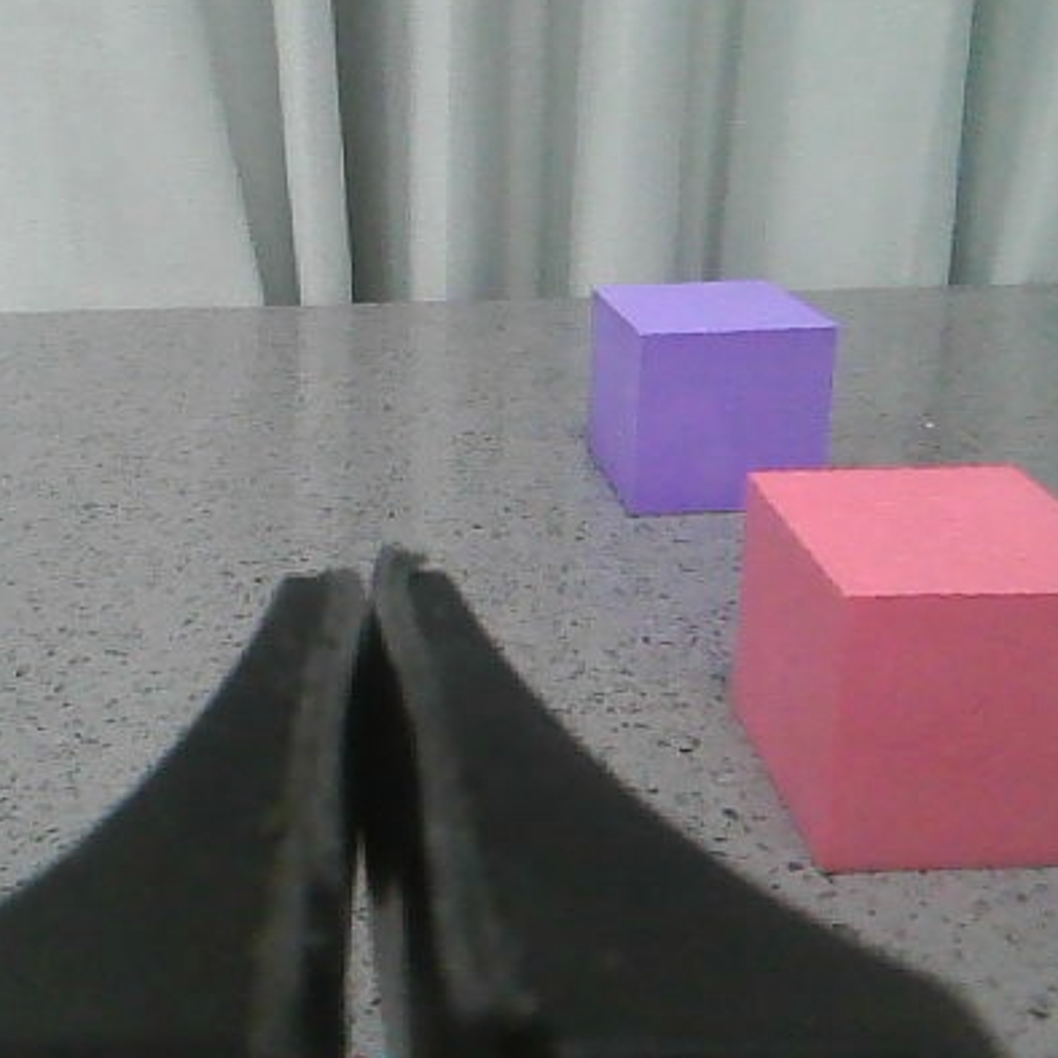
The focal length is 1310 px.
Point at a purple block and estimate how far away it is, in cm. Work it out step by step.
Location: (710, 371)
Edge pixels: (592, 398), (831, 398)
Size in pixels = 831 - 592 = 239 px
Actual size: about 7.6 cm
Depth = focal length * actual size / size in pixels = 1310 * 7.6 / 239 = 41.7 cm
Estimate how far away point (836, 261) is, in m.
0.684
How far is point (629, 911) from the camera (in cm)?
6.6
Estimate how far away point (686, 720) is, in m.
0.302
